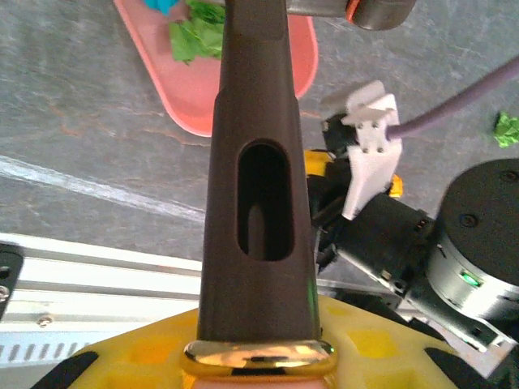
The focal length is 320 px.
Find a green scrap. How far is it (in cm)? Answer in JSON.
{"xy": [507, 127], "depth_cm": 52.1}
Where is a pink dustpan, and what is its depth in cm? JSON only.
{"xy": [186, 87], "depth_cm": 25.9}
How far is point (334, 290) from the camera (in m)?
0.489
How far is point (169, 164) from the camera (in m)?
0.273
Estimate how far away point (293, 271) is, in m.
0.063
